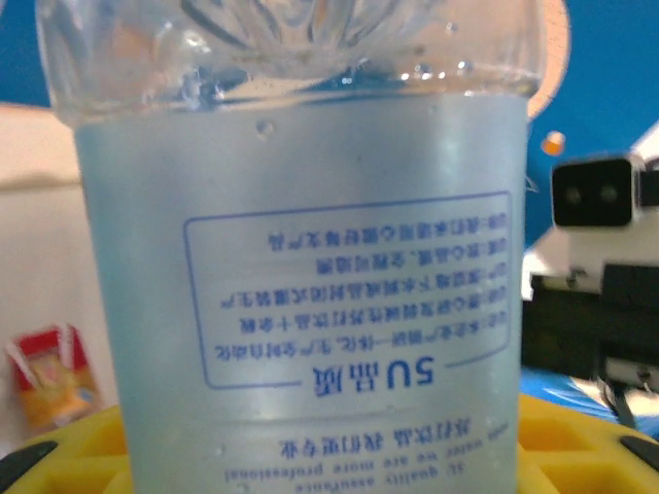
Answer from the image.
The spot at (582, 306) — depth (centimetres)? Digits only. 23.1
Estimate, in the real 3D scene, the distance from the spot at (582, 306) to the spot at (533, 207). (in centimetres) Digits only. 41.4
Distance of the spot at (533, 207) from the lens (centimetres)? Digits only. 60.1
What's the range from the camera to the spot at (627, 86) (centimetres)? Digits only. 53.7
How much distance separates the camera from the spot at (3, 192) (centimetres)? Digits only. 57.8
distance from camera to the spot at (628, 330) (centimetres)? Digits only. 21.4
the depth at the spot at (613, 53) (centimetres)? Digits only. 52.5
depth of the spot at (591, 36)
(in centimetres) Digits only. 52.1
